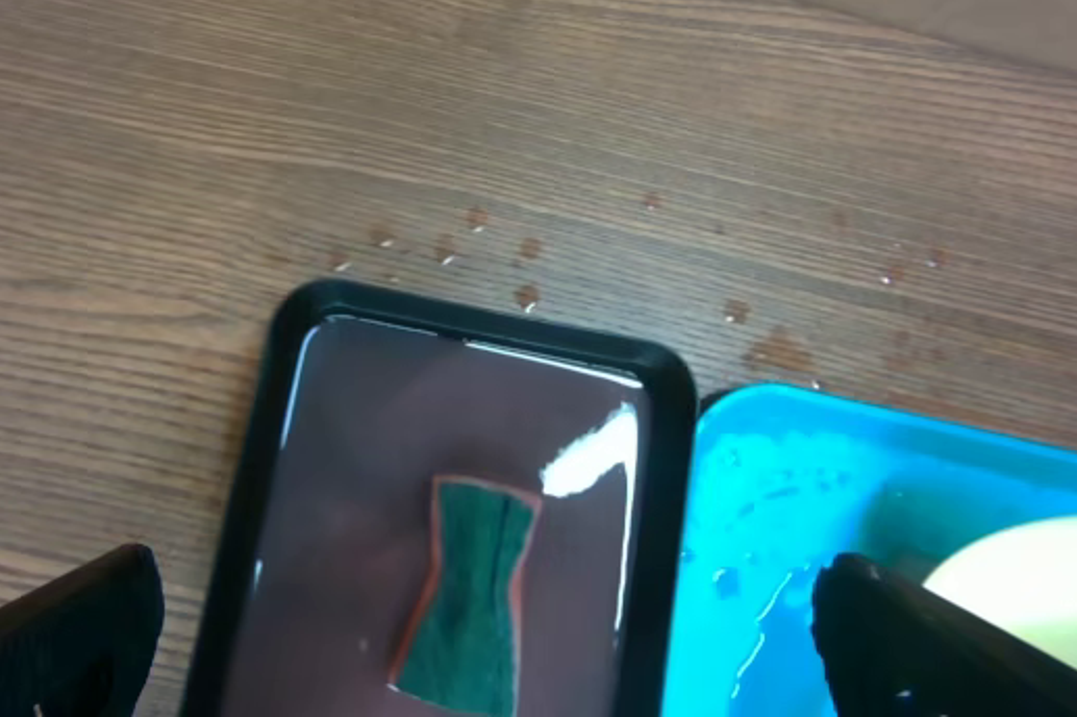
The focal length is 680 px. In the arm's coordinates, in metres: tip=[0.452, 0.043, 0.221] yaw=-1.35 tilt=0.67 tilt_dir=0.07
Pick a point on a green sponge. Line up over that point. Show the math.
Green sponge: at (457, 661)
Spot straight below the gripper: (429, 514)
Error right in the picture: about 0.012 m
Error up in the picture: about -0.058 m
Picture right, in the arm's axes = (cos(yaw), sin(yaw)) = (cos(-1.35), sin(-1.35)) = (0.219, -0.976)
Picture up, in the arm's axes = (-sin(yaw), cos(yaw)) = (0.976, 0.219)
Move = error right * picture right + error up * picture up = 0.012 * (0.219, -0.976) + (-0.058) * (0.976, 0.219) = (-0.054, -0.024) m
Target = tip + move = (0.452, 0.043) + (-0.054, -0.024) = (0.398, 0.019) m
Distance to move = sqrt((-0.054)^2 + (-0.024)^2) = 0.059 m
Lined up before moving (within 0.02 m)? 0.059 >= 0.02, so no
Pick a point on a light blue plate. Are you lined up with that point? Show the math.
Light blue plate: at (832, 476)
Spot straight below the gripper: (429, 514)
Error right in the picture: about 0.199 m
Error up in the picture: about 0.018 m
Picture right, in the arm's axes = (cos(yaw), sin(yaw)) = (cos(-1.35), sin(-1.35)) = (0.219, -0.976)
Picture up, in the arm's axes = (-sin(yaw), cos(yaw)) = (0.976, 0.219)
Move = error right * picture right + error up * picture up = 0.199 * (0.219, -0.976) + 0.018 * (0.976, 0.219) = (0.061, -0.190) m
Target = tip + move = (0.452, 0.043) + (0.061, -0.190) = (0.513, -0.147) m
Distance to move = sqrt(0.061^2 + (-0.190)^2) = 0.200 m
Lined up (within 0.02 m)? 0.200 >= 0.02, so no
